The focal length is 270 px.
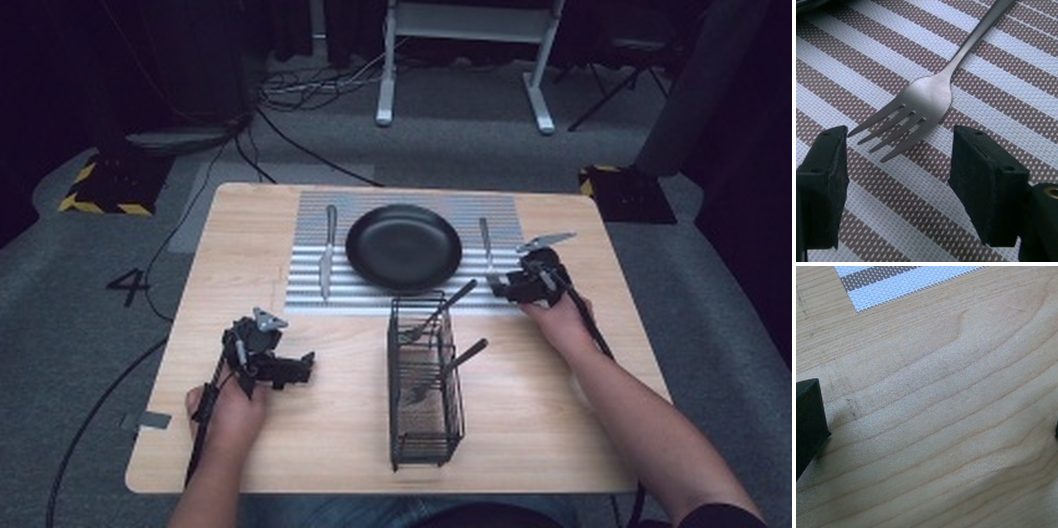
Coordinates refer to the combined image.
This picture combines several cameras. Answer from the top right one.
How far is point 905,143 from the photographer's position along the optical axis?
12.6 centimetres

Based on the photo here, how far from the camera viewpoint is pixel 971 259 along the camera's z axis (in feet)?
0.366

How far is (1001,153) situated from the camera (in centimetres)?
8.1

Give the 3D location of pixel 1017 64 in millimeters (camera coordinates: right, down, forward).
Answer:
(46, -35, 150)

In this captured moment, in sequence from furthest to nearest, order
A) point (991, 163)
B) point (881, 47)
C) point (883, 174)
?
1. point (881, 47)
2. point (883, 174)
3. point (991, 163)

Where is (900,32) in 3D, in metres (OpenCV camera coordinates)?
(-0.015, -0.055, 0.150)

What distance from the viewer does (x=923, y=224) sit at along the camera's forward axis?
0.114m

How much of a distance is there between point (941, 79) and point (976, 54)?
0.086 ft

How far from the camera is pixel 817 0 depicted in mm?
118

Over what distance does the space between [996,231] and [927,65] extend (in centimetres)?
9.3

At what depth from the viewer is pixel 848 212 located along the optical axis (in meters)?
0.111

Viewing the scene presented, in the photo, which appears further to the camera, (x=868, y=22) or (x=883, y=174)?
(x=868, y=22)

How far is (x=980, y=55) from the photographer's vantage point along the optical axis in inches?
5.90

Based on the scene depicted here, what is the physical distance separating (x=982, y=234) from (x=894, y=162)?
5.4 centimetres

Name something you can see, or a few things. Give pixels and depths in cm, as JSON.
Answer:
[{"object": "fork", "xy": [925, 106], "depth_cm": 13.4}]

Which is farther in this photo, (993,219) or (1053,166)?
(1053,166)

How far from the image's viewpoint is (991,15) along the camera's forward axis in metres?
0.156

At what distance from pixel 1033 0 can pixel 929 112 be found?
9.7 cm
